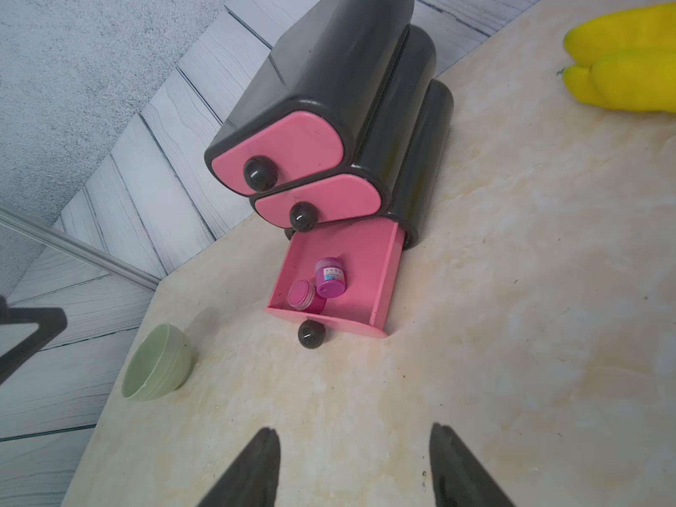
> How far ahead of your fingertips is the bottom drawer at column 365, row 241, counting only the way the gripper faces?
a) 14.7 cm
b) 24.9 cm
b
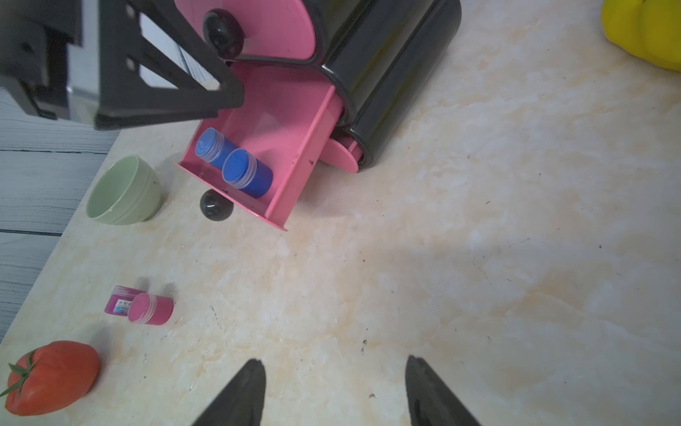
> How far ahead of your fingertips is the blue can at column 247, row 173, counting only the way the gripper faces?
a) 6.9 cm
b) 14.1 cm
b
